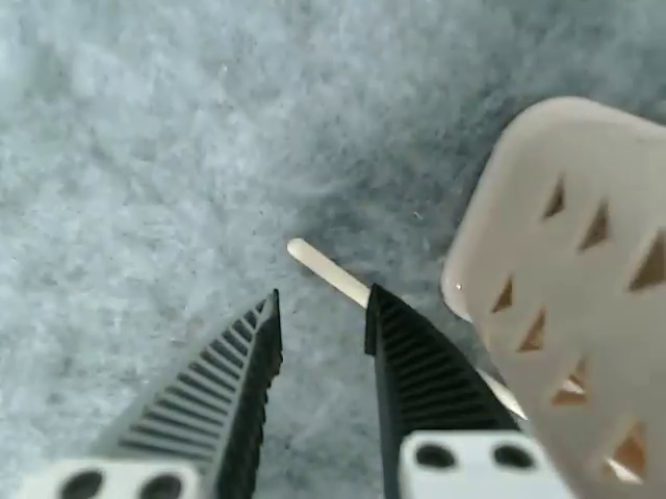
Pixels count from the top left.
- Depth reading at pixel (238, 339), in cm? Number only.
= 10.7
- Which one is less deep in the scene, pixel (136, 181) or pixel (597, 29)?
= pixel (597, 29)
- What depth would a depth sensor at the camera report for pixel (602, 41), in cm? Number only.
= 10.8
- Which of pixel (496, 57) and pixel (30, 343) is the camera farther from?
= pixel (30, 343)
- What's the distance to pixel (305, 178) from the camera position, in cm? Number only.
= 12.7
